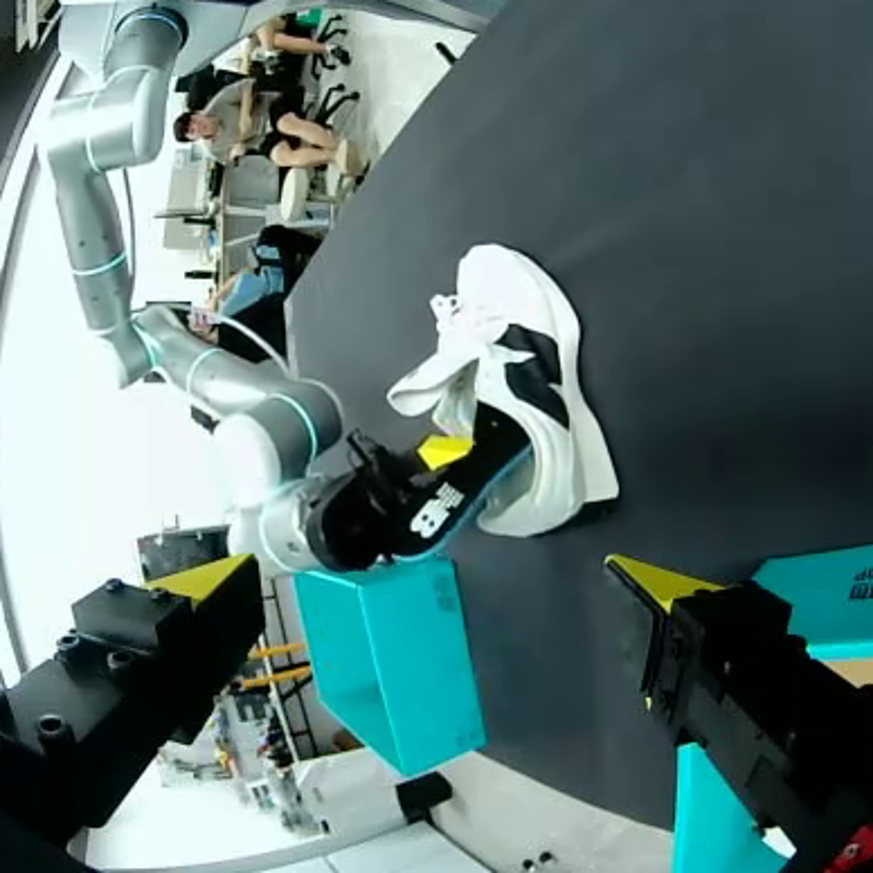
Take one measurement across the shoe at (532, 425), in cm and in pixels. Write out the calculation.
True span ≈ 23.5 cm
Edges: (439, 298), (588, 501)
Apparent span = √((588 − 439)² + (501 − 298)²) = 252 px
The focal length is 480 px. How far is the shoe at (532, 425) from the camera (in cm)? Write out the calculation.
Depth = focal length × true span ÷ apparent span = 480 × 23.5 ÷ 252 = 44.8 cm
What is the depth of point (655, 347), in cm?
35.6
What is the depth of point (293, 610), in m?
2.986
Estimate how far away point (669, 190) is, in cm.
32.9
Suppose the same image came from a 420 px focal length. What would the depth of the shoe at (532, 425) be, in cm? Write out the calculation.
Depth = focal length × true span ÷ apparent span = 420 × 23.5 ÷ 252 = 39.2 cm
